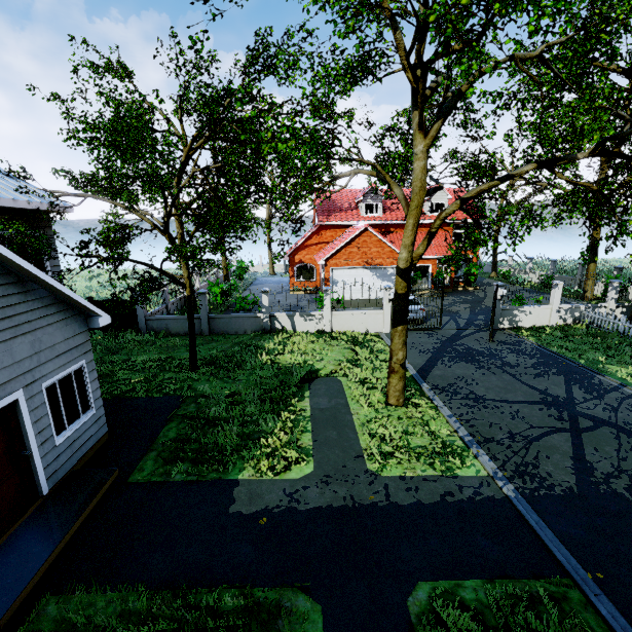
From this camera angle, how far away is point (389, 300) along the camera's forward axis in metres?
17.8

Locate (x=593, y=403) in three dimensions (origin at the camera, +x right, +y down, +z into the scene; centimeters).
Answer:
(884, 279, 1051)

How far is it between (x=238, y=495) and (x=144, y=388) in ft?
21.0

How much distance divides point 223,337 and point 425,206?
74.7ft

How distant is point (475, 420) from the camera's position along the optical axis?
9.66 metres

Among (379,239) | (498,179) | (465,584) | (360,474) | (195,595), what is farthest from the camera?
(379,239)

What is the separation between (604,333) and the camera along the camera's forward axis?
1702cm

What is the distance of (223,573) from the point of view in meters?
5.18

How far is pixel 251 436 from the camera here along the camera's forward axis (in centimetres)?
873

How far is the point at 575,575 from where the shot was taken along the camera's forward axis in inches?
207

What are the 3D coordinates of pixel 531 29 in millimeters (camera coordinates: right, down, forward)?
(3237, -4301, 4970)

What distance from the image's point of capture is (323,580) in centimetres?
515

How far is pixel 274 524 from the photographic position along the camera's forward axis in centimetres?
610

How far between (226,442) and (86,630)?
13.9 feet

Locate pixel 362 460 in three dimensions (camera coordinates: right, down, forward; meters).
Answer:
(1.10, 3.46, 7.84)

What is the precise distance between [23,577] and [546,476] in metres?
9.98

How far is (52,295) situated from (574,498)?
11644 mm

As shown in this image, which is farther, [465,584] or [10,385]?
[10,385]

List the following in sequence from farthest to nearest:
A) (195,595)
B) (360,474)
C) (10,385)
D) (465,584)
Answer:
(360,474) > (10,385) > (465,584) > (195,595)

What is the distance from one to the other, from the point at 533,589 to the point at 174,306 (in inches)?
856

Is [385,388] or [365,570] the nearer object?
[365,570]

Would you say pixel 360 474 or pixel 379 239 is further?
pixel 379 239

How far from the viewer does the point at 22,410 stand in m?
5.96
